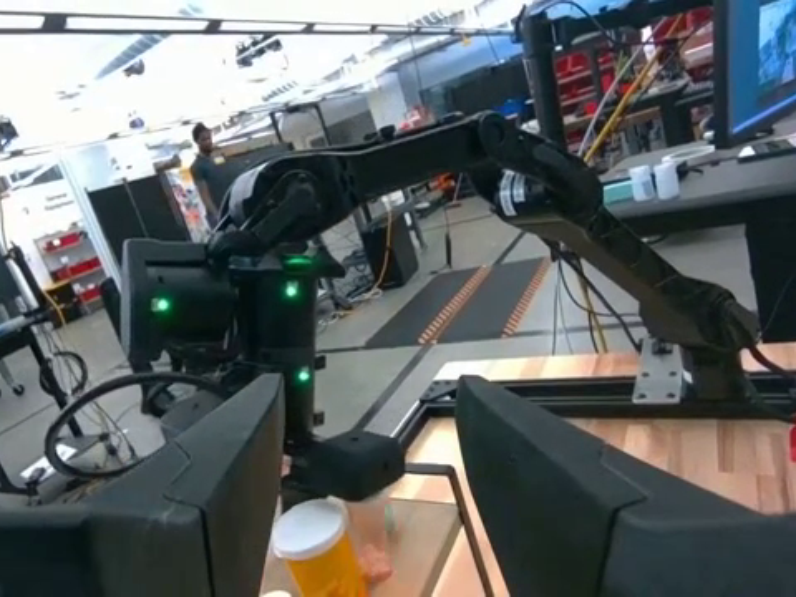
Question: What distance separates the white cap at (312, 524) from the camera?
[a] 1561 mm [b] 321 mm [c] 543 mm [d] 921 mm
Answer: [b] 321 mm

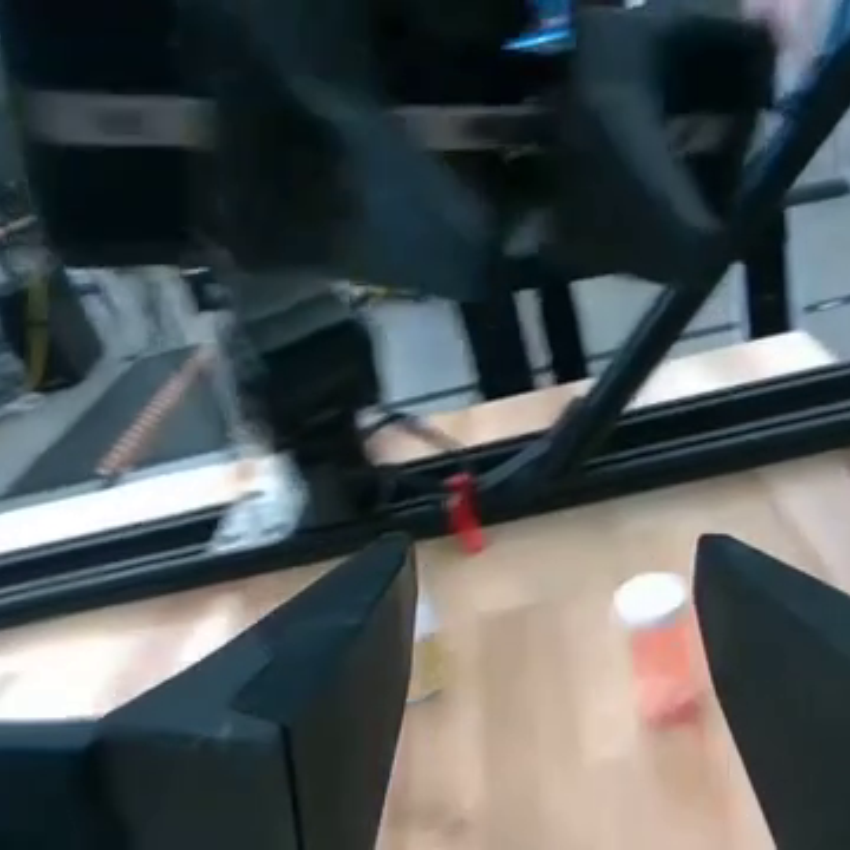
Question: What distance separates the small pink medicine bottle from the camera?
[a] 430 mm [b] 212 mm [c] 302 mm [d] 611 mm
Answer: [c] 302 mm

